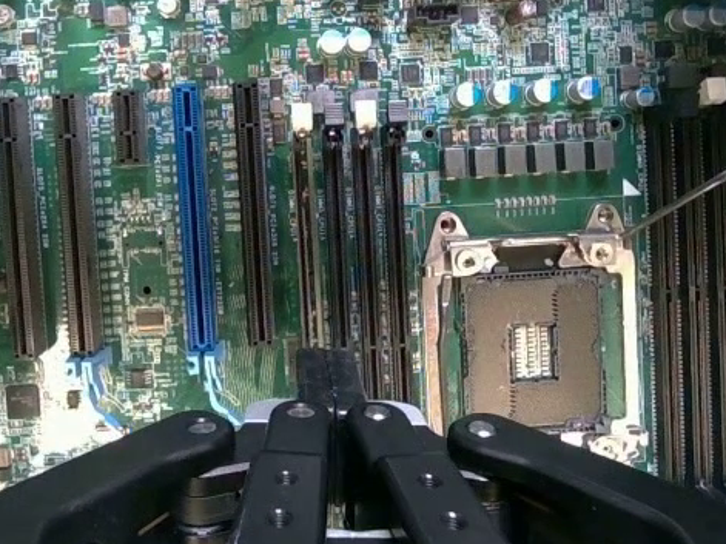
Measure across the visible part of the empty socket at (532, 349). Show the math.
True size ≈ 4.7 cm
Edges: (467, 349), (598, 349)
Apparent size = 598 - 467 = 131 px
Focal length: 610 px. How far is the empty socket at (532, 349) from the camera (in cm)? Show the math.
Depth = focal length * true size / apparent size = 610 * 4.7 / 131 = 21.9 cm
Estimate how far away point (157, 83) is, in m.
0.21
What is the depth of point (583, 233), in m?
0.21
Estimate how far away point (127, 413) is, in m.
0.22
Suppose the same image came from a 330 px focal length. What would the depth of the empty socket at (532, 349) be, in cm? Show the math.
Depth = focal length * true size / apparent size = 330 * 4.7 / 131 = 11.8 cm
